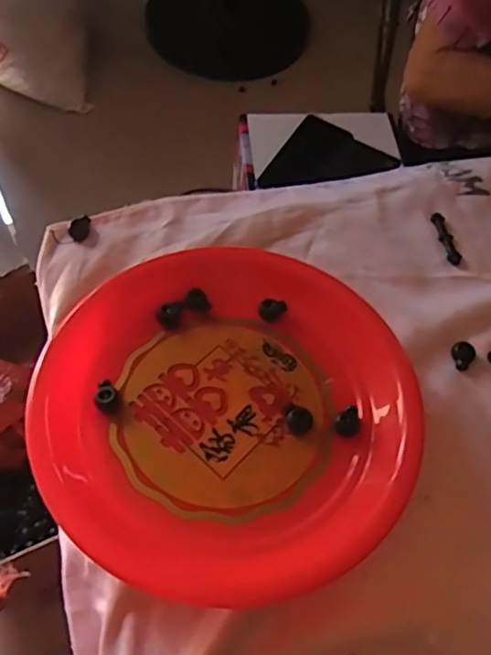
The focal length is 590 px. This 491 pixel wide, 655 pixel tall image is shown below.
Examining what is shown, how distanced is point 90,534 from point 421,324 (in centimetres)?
30.2

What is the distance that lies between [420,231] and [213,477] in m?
0.294

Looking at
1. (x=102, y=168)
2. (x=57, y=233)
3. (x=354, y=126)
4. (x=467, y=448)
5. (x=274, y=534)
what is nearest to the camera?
(x=274, y=534)

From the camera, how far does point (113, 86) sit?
1.245 metres

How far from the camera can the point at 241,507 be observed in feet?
1.266

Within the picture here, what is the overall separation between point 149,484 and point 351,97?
110.9 cm

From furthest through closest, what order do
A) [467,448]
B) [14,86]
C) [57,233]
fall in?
[14,86]
[57,233]
[467,448]

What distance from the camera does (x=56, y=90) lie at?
121.3cm

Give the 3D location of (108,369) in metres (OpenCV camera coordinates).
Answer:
(-0.101, 0.030, 0.434)

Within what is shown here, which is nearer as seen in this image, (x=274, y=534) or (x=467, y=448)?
(x=274, y=534)

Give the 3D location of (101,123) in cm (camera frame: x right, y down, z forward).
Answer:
(-31.8, -45.2, 128.5)

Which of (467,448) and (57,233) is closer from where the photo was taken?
(467,448)

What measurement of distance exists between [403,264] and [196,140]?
3.139 feet

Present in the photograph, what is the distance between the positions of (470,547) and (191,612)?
190 millimetres

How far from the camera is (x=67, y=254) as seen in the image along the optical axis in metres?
0.489

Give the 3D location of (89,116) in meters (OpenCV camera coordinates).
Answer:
(-0.343, -0.462, 1.271)

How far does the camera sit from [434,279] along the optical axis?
517 mm

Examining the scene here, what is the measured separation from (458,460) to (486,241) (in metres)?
0.210

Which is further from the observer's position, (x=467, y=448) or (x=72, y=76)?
(x=72, y=76)

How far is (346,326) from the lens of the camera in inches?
17.83

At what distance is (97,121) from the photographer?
4.189 ft

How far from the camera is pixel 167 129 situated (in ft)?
4.382

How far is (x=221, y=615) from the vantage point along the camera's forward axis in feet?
1.217
